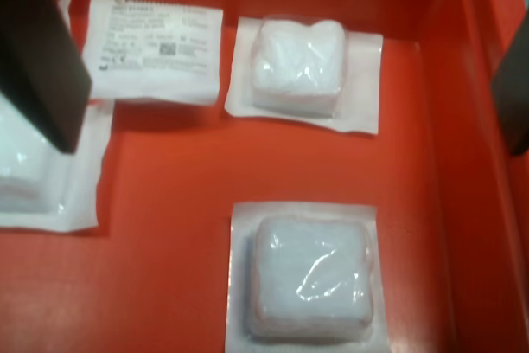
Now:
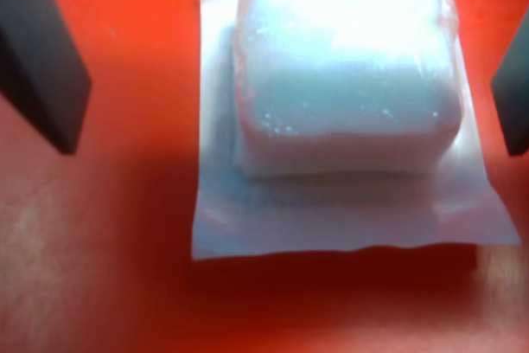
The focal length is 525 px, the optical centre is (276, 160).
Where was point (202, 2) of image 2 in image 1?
[231, 219]
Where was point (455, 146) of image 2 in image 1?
[370, 326]
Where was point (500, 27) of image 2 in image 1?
[404, 245]
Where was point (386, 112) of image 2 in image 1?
[332, 315]
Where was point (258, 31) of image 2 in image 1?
[266, 262]
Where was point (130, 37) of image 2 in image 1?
[188, 240]
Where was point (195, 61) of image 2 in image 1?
[225, 258]
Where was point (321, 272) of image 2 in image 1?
out of view
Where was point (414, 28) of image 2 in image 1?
[348, 267]
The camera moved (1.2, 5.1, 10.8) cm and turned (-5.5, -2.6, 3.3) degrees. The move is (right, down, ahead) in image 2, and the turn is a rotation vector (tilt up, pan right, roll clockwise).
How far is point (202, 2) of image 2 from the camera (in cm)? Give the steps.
In image 1: (231, 219)
Lens distortion: small
Corrected for the turn = (231, 219) rotated by (5.5, 2.6, -3.3) degrees = (257, 170)
Parallax in y = 170 − 2 = 168 px
Pixels from centre = 170 − 160 = 10 px
Depth = (focal length × move down − pixels from centre × move ahead) / parallax = (525 × 5.1 − 10 × 10.8) / 168 = (2677.5 − 108) / 168 = 2569.5 / 168 = 15.3 cm
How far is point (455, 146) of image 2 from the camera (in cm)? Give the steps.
In image 1: (370, 326)
Lens distortion: small
Corrected for the turn = (370, 326) rotated by (5.5, 2.6, -3.3) degrees = (400, 267)
Parallax in y = 267 − 146 = 121 px
Pixels from centre = 267 − 160 = 107 px
Depth = (focal length × move down − pixels from centre × move ahead) / parallax = (525 × 5.1 − 107 × 10.8) / 121 = (2677.5 − 1155.6) / 121 = 1521.9 / 121 = 12.6 cm
